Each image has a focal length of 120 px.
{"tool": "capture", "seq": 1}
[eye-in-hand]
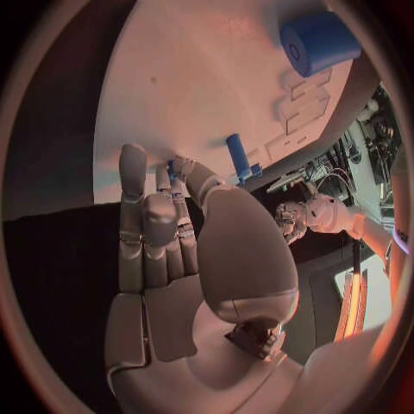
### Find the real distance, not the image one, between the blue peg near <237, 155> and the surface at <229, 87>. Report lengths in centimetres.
5.6 centimetres

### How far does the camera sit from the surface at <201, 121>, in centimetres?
10.0 centimetres

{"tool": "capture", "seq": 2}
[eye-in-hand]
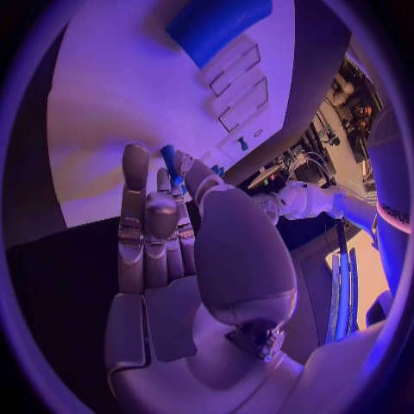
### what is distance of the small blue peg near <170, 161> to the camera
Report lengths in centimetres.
12.5 centimetres

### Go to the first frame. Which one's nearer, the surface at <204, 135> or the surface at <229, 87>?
the surface at <229, 87>

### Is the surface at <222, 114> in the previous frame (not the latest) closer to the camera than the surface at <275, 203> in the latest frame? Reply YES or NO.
YES

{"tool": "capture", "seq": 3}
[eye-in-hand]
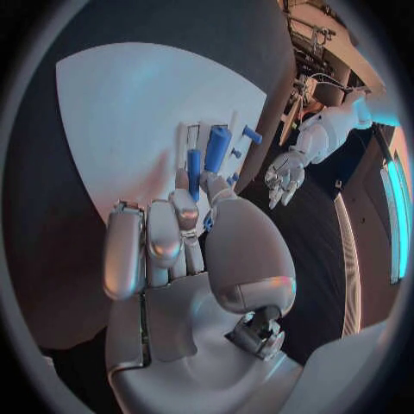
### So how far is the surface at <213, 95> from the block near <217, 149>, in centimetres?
6.5 centimetres

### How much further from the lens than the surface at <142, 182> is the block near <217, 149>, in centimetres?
2.9 centimetres

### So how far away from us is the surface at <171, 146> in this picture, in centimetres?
13.8 centimetres

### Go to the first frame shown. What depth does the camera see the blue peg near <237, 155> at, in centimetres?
11.6 centimetres

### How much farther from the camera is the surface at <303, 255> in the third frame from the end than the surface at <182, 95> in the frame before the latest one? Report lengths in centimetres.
233.5 centimetres

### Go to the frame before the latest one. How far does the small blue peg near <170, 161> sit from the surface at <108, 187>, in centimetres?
10.3 centimetres

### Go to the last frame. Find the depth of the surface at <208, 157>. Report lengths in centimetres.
17.2 centimetres

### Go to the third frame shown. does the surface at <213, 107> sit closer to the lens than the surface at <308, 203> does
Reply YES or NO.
YES

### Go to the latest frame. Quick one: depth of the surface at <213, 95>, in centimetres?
13.5 centimetres

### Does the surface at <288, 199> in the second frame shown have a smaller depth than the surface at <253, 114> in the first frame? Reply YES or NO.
NO

